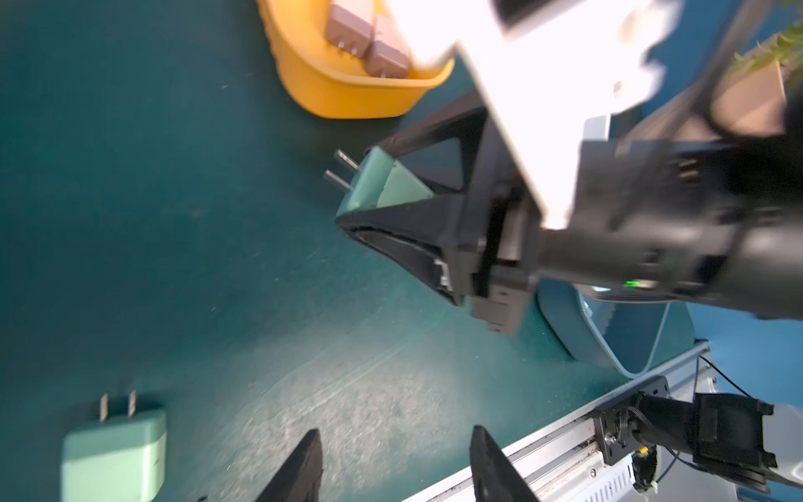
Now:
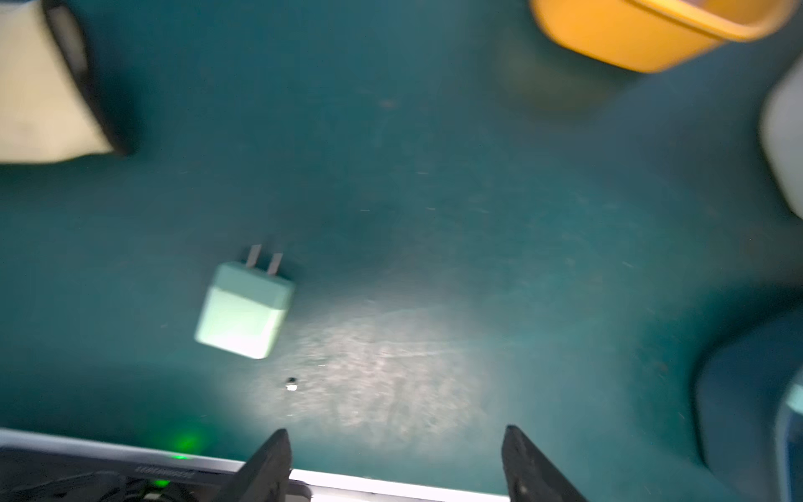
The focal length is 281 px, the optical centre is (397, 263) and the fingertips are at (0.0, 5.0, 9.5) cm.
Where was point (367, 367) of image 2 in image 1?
[276, 443]
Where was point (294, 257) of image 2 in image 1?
[154, 385]
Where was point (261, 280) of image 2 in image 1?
[120, 427]
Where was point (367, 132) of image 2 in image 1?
[186, 242]
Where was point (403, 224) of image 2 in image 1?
[256, 303]
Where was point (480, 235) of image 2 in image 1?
[330, 279]
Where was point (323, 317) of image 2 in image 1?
[211, 423]
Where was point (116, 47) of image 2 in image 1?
out of view
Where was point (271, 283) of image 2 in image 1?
[134, 423]
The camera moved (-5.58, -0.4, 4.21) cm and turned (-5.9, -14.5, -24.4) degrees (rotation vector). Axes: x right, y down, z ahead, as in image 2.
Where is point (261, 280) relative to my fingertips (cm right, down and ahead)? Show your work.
Match in image 1: (120, 427)
Lens distortion: small
Without the rotation = (120, 427) rotated by (5.9, 14.5, 24.4) degrees = (212, 278)
Parallax in x = 212 - 261 = -49 px
Pixels from centre = 212 - 397 = -185 px
Depth = (focal length * move right - pixels from centre * move ahead) / parallax = (281 * (-5.58) - (-185) * 4.21) / (-49) = (-1567.98 - (-778.85)) / (-49) = -789.13 / (-49) = 16.1 cm
Right of the camera = (x - centre x) * depth / focal length = (261 - 397) * 16.1 / 281 = -7.8 cm
Down from the camera = (y - centre y) * depth / focal length = (280 - 263) * 16.1 / 281 = 1.0 cm
From the fingertips = (right, down, depth) - fingertips = (-7.8, 1.0, 16.1) - (0.0, 5.0, 9.5) = (-7.8, -4.0, 6.6) cm
If I closed now, would that point be between the fingertips? no
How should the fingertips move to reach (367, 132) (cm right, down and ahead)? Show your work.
Match in image 1: (186, 242)
Lens distortion: small
Without the rotation = (186, 242) rotated by (5.9, 14.5, 24.4) degrees = (305, 155)
Parallax in x = 305 - 367 = -62 px
Pixels from centre = 305 - 397 = -92 px
Depth = (focal length * move right - pixels from centre * move ahead) / parallax = (281 * (-5.58) - (-92) * 4.21) / (-62) = (-1567.98 - (-387.32)) / (-62) = -1180.66 / (-62) = 19.0 cm
Right of the camera: about -2.0 cm
Down from the camera: about -8.3 cm
From the fingertips = (right, down, depth) - fingertips = (-2.0, -8.3, 19.0) - (0.0, 5.0, 9.5) = (-2.0, -13.3, 9.5) cm
If I closed now, would that point be between the fingertips? no
